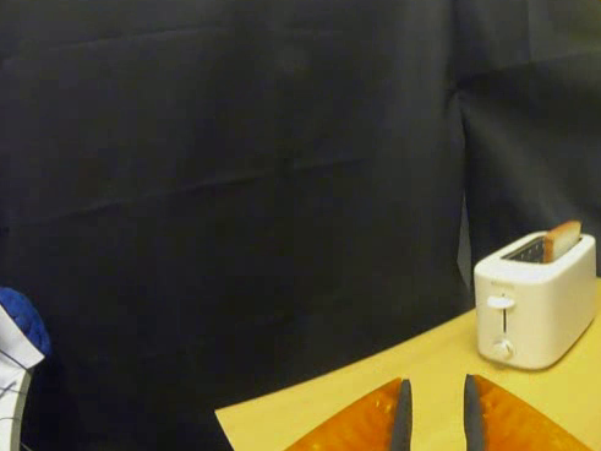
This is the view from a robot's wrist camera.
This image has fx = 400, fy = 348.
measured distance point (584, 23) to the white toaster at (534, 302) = 67.9 cm
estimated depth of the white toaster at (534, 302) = 39.0 cm
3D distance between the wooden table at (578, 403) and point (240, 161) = 71.5 cm
